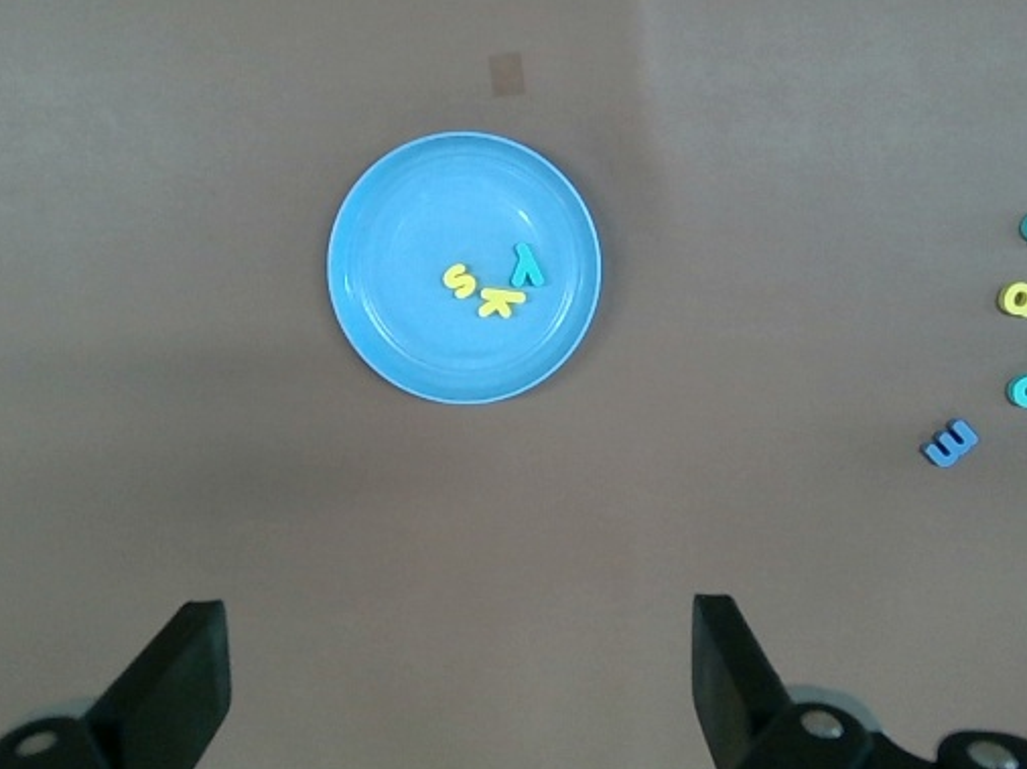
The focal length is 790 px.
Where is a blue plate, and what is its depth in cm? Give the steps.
Pixel: (459, 195)
Opposite edges: (327, 267), (599, 267)
Apparent span = 599 − 327 = 272 px
Physical span ≈ 19.8 cm
Depth = focal length × physical span / apparent span = 790 × 19.8 / 272 = 57.5 cm
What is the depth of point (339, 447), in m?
0.615
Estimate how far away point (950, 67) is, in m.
0.568
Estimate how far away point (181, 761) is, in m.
0.126
